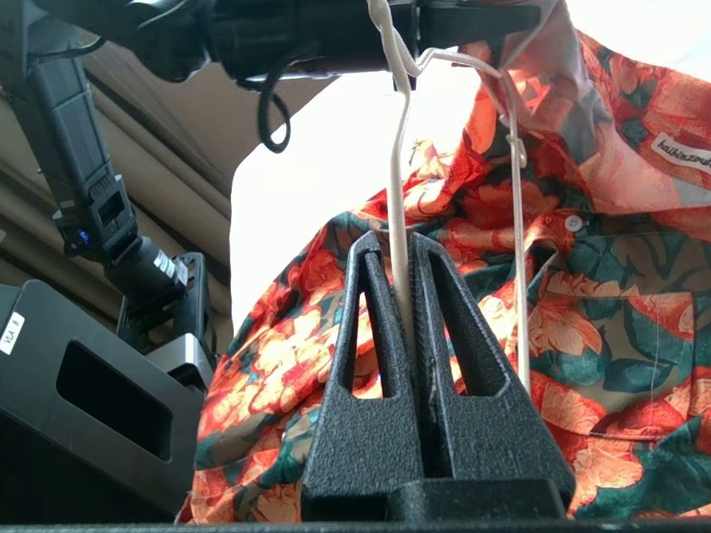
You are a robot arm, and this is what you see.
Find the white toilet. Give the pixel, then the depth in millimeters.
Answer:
I can't see the white toilet here.
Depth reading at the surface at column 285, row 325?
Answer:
Roughly 533 mm
